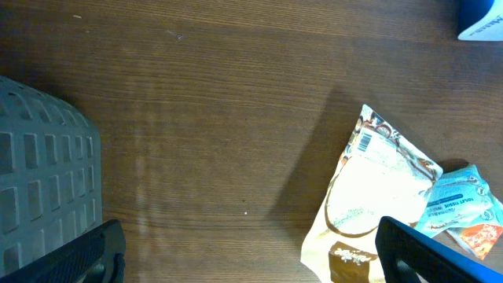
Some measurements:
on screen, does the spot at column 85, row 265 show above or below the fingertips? Below
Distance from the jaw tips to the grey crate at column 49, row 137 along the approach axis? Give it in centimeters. Around 12.3 cm
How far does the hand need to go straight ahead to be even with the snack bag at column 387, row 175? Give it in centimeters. Around 19.4 cm
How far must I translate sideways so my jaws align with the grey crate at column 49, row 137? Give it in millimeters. 171 mm to the left
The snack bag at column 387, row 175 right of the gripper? Yep
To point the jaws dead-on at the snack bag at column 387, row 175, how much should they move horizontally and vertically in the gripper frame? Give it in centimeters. 16.7 cm to the right / 10.4 cm down
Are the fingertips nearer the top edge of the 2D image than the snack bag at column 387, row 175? Nope
